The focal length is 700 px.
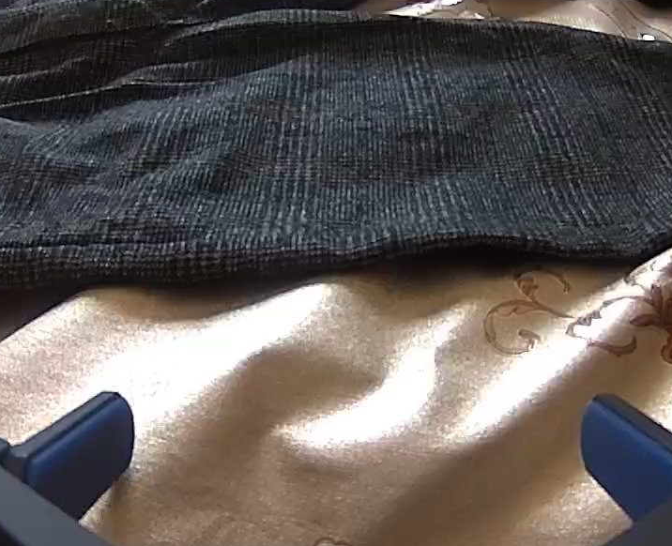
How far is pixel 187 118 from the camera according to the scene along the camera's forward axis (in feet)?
0.899

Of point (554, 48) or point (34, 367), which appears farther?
point (554, 48)

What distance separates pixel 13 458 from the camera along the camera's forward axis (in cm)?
8.4

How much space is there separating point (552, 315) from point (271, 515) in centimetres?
9.5

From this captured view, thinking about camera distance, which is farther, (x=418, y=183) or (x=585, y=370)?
(x=418, y=183)

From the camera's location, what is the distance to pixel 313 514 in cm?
15.2

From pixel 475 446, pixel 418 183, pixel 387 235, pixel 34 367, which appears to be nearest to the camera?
pixel 475 446

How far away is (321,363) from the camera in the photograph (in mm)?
180

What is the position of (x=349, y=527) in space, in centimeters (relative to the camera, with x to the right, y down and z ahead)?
(0.3, 5.7, 14.9)

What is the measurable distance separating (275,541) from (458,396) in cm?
5.8

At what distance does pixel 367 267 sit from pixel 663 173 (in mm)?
126

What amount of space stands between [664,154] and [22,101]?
29.4 centimetres

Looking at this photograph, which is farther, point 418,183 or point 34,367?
point 418,183

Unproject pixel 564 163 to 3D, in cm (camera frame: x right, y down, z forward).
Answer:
(8.6, -4.1, 25.3)

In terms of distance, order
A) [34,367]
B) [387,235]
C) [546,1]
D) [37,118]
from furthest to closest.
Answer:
[546,1] → [37,118] → [387,235] → [34,367]

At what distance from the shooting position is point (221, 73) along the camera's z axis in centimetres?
32.1

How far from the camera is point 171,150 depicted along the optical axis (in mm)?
259

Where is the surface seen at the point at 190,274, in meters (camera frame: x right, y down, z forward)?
(-0.044, 0.001, 0.210)

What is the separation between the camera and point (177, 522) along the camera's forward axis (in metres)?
0.149

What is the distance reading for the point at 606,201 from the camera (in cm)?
23.5

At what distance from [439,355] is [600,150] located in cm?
12.9

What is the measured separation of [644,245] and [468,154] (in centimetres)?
7.6

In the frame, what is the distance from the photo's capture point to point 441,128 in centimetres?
26.8
